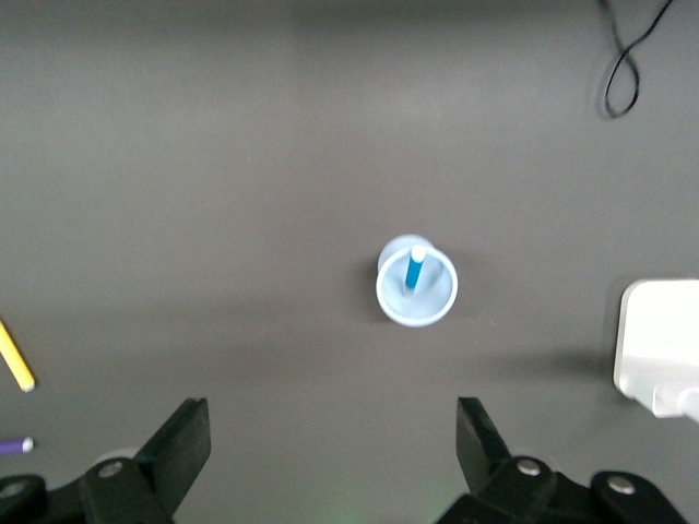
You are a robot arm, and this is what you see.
Please compute the straight-line distance between the spot at pixel x=463, y=296 and the spot at pixel x=232, y=254. Use metres.
0.315 metres
Say the depth of the spot at pixel x=214, y=491. Use metres.
0.638 metres
Tell me the distance between the camera and the spot at pixel x=571, y=167. Use metres.
0.537 metres
What depth does the camera see the spot at pixel x=463, y=296 at in metres?
0.574 metres
Any idea how far the spot at pixel x=359, y=340 is from the spot at pixel x=571, y=167 in metres?
0.358 metres
